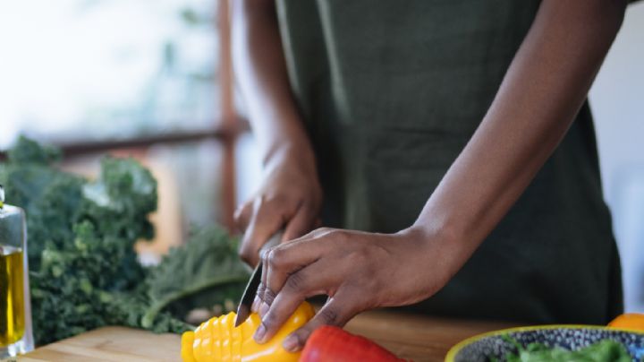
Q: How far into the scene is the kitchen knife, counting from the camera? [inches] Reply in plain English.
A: Roughly 41in from the viewpoint.
